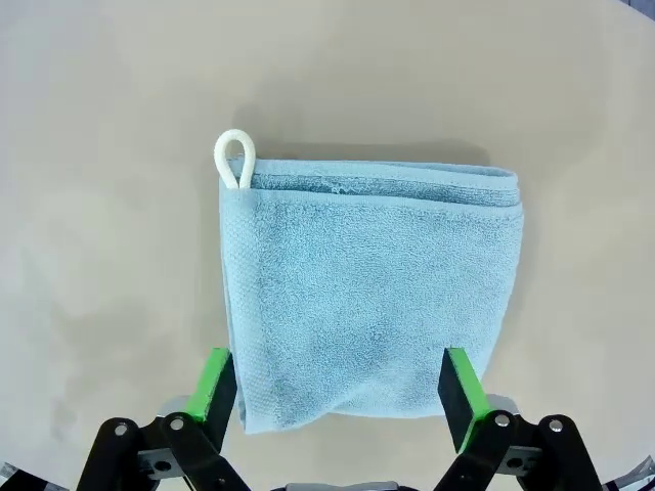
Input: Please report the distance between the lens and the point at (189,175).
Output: 204 millimeters
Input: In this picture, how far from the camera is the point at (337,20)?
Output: 171 millimeters
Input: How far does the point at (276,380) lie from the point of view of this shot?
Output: 230 millimeters
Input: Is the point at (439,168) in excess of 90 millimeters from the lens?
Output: yes
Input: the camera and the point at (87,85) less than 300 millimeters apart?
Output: yes
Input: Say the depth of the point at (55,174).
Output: 199 millimeters
